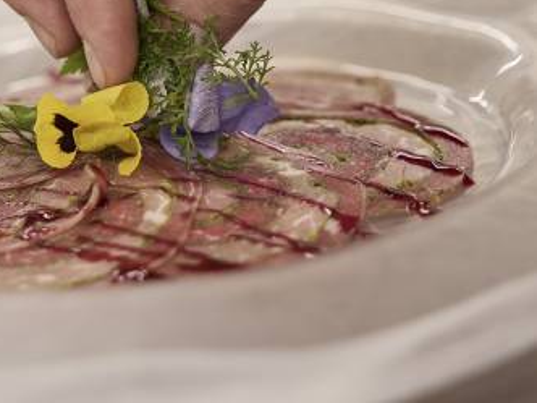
> what depth is the purple violet flower at (220, 114) at
461 millimetres
> Camera-to-yellow pansy flower at (91, 125) range?
459 millimetres
> How far does the camera sit from point (303, 96)?
529 millimetres
> For this image, determine the depth of point (256, 224).
432 millimetres
